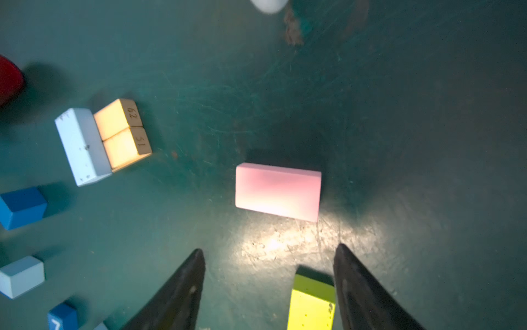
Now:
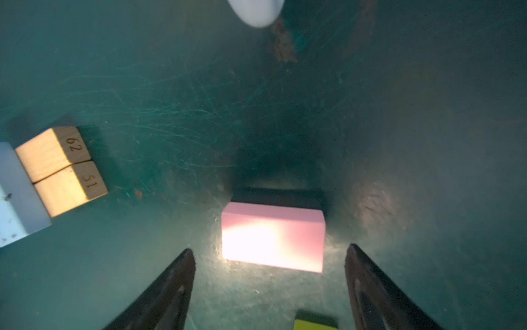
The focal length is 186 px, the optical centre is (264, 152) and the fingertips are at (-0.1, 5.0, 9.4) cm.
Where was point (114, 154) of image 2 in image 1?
[159, 122]
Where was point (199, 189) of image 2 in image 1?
[220, 151]
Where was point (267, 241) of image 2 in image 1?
[271, 193]
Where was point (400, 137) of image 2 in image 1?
[391, 107]
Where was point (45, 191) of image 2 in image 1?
[110, 147]
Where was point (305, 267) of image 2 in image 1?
[303, 217]
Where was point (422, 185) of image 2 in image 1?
[413, 151]
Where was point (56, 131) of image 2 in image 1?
[121, 101]
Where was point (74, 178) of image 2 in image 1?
[130, 137]
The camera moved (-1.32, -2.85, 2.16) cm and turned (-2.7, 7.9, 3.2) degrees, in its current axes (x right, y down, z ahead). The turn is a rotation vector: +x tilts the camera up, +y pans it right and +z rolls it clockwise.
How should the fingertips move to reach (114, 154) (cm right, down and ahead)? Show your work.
Same point in image 1: (159, 122)
Lens distortion: small
With the camera's turn undone = (159, 122) rotated by (2.7, -7.9, -3.2) degrees = (119, 117)
Disparity in y = 117 - 154 = -37 px
Pixels from centre = 117 - 152 = -35 px
Depth = (focal length * move down - pixels from centre * move ahead) / disparity = (186 * (-2.85) - (-35) * 2.16) / (-37) = (-530.1 - (-75.6)) / (-37) = -454.5 / (-37) = 12.3 cm
Right of the camera = (x - centre x) * depth / focal length = (114 - 264) * 12.3 / 186 = -9.9 cm
Down from the camera = (y - centre y) * depth / focal length = (154 - 152) * 12.3 / 186 = 0.1 cm
Offset = (right, down, depth) - fingertips = (-9.9, 0.1, 12.3) - (-0.1, 5.0, 9.4) = (-9.8, -4.9, 2.9) cm
If I closed now, would that point be between the fingertips? no
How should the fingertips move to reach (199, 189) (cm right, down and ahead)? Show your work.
Same point in image 1: (220, 151)
Lens distortion: small
With the camera's turn undone = (220, 151) rotated by (2.7, -7.9, -3.2) degrees = (192, 145)
Disparity in y = 145 - 189 = -44 px
Pixels from centre = 145 - 152 = -7 px
Depth = (focal length * move down - pixels from centre * move ahead) / disparity = (186 * (-2.85) - (-7) * 2.16) / (-44) = (-530.1 - (-15.12)) / (-44) = -514.98 / (-44) = 11.7 cm
Right of the camera: about -4.2 cm
Down from the camera: about 2.2 cm
Offset = (right, down, depth) - fingertips = (-4.2, 2.2, 11.7) - (-0.1, 5.0, 9.4) = (-4.1, -2.8, 2.3) cm
If I closed now, would that point be between the fingertips? no
